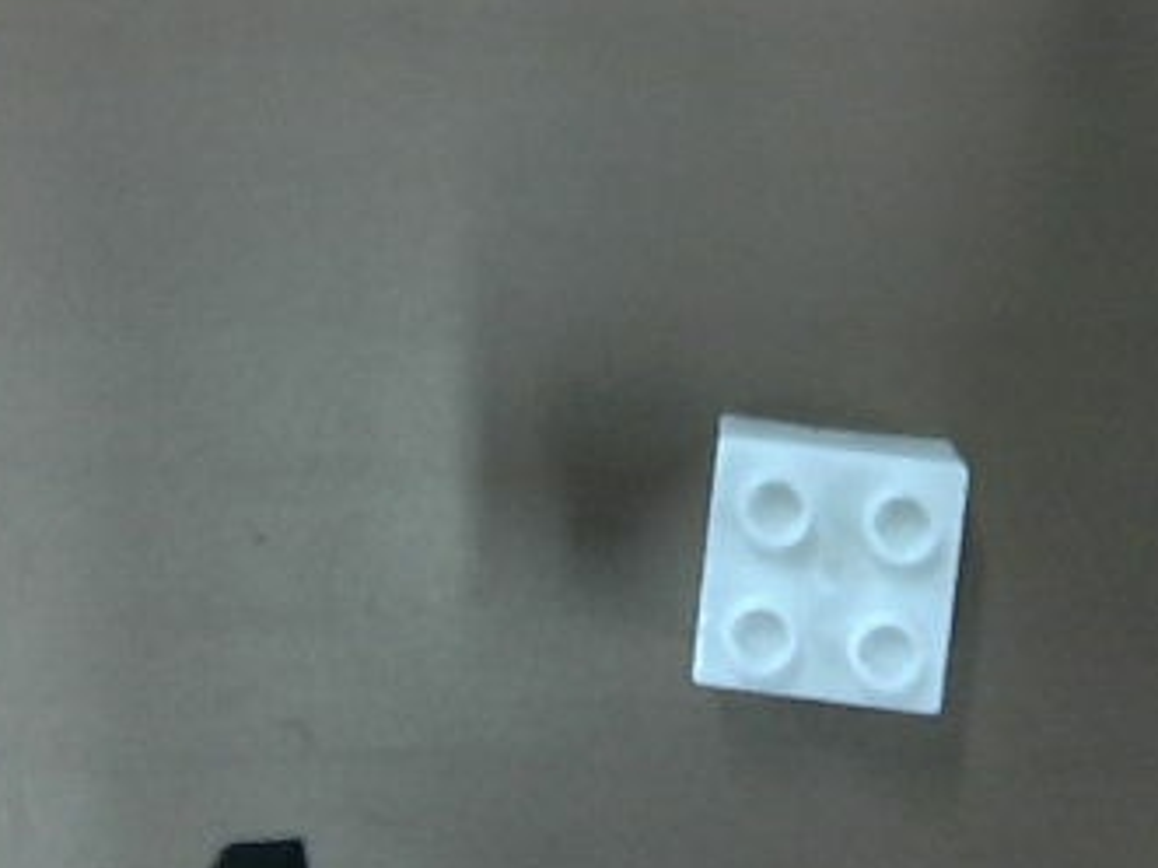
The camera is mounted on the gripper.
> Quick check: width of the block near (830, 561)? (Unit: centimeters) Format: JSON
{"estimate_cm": 3.1}
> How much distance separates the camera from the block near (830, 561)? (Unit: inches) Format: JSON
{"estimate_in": 8.0}
